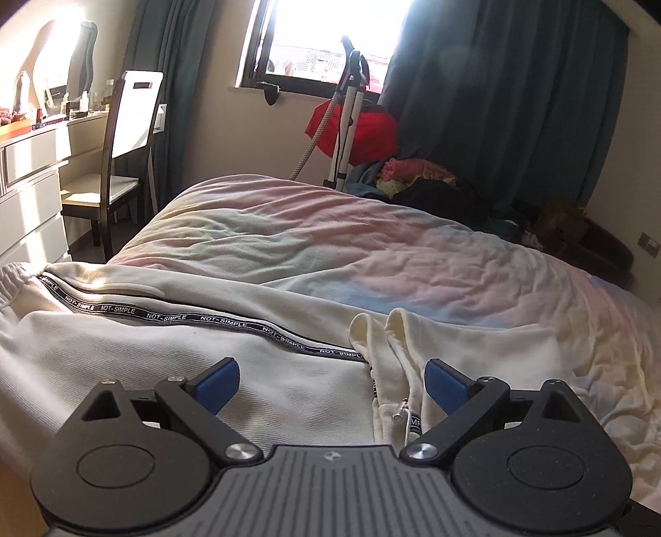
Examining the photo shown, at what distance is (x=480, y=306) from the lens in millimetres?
454

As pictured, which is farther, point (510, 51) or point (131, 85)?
point (510, 51)

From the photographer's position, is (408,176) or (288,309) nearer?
(288,309)

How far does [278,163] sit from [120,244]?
102.0cm

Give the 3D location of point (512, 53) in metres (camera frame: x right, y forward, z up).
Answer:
(0.989, 1.109, 1.302)

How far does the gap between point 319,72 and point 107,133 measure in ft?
3.895

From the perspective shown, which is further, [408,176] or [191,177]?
[191,177]

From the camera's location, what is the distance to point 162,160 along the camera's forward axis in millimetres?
1497

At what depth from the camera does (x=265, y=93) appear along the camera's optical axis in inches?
54.84

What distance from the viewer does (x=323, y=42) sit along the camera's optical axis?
1339 mm

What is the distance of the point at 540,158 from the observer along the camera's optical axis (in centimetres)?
144.6

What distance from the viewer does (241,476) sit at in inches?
2.03

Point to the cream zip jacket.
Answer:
(144, 355)

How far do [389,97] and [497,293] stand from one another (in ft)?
4.147

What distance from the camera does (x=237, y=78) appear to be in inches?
53.36

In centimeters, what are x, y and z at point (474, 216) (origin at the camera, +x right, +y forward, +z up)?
(58.5, 117.3, 30.0)

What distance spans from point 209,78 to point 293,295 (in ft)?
5.546

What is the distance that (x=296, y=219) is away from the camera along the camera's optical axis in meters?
0.517
